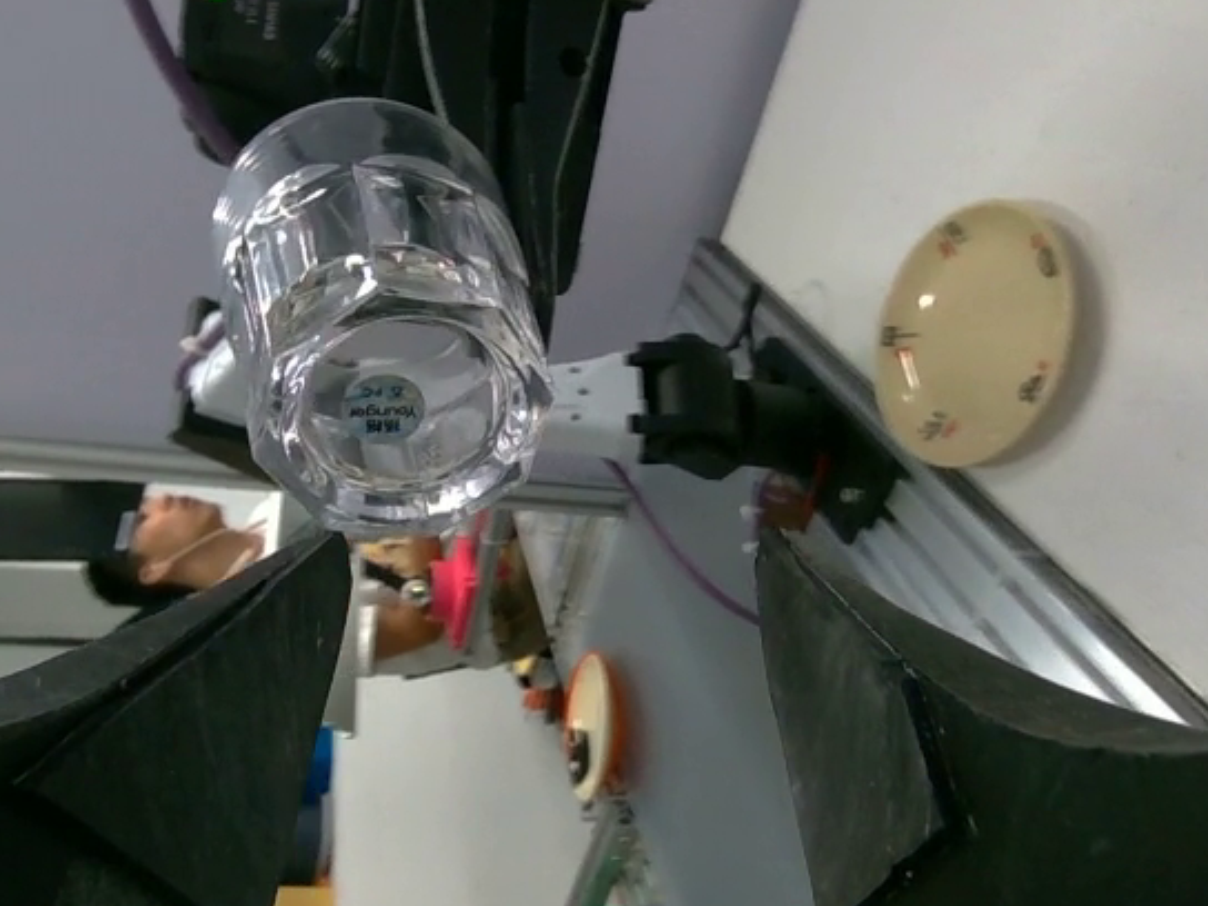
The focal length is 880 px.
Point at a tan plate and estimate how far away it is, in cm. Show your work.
Location: (980, 309)
Opposite edges: (959, 466), (994, 202)
Span in the image = sqrt((994 - 959)**2 + (466 - 202)**2) = 266 px
Physical span ~ 15.0 cm
Distance from the camera = focal length * physical span / span in the image = 880 * 15.0 / 266 = 49.6 cm
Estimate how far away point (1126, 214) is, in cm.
42.1
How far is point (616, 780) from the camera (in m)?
0.910
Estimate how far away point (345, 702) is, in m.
1.090
